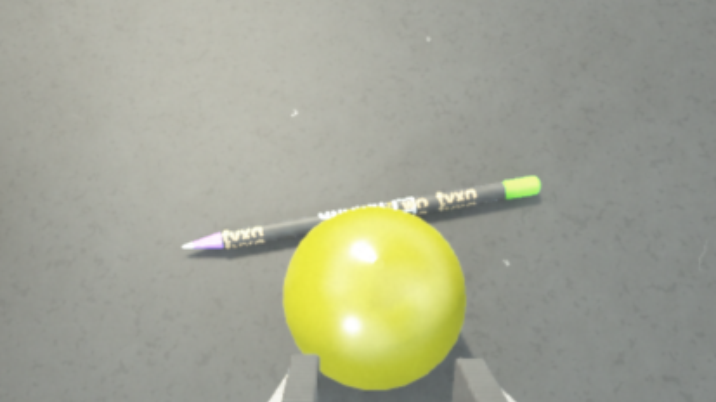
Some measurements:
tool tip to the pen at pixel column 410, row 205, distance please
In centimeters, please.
10.5
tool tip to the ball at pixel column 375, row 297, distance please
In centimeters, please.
3.2
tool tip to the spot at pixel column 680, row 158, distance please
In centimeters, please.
18.4
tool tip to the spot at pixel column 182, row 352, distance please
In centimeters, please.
10.4
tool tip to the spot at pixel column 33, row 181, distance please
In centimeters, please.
18.6
